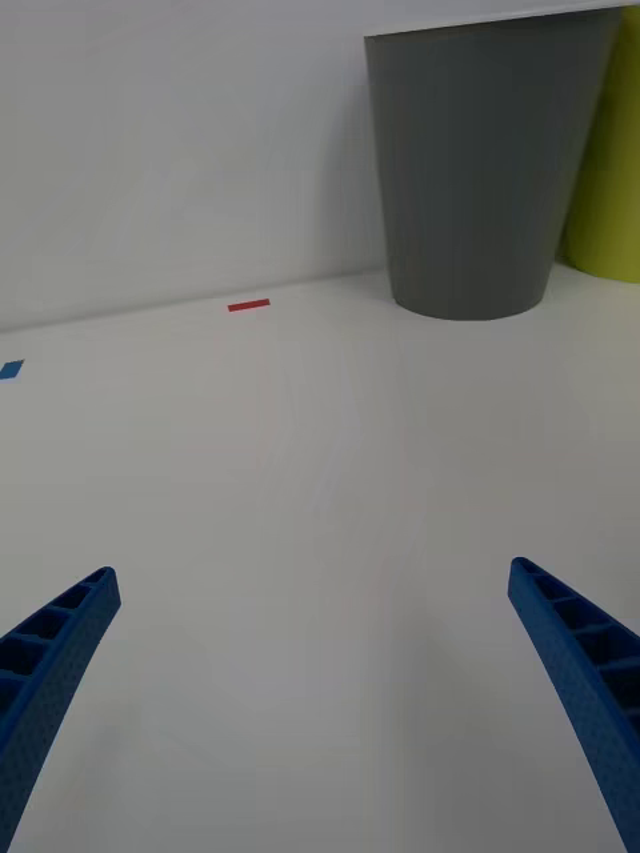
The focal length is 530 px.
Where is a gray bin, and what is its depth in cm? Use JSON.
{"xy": [479, 157], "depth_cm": 40.3}
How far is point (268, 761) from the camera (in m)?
0.196
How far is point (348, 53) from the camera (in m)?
0.494
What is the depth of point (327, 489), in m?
0.316
